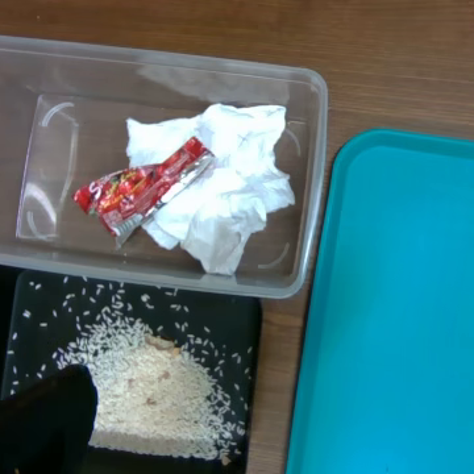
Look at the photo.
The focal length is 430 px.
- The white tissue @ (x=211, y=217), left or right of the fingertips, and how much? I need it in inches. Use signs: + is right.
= -3.4
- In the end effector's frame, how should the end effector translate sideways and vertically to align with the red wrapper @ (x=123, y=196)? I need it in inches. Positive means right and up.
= [-6.7, -2.8]
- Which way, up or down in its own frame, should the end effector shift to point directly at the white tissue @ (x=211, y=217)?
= down
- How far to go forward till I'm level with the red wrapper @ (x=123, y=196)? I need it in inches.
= 12.3
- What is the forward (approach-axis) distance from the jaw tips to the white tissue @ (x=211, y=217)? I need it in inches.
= 12.1
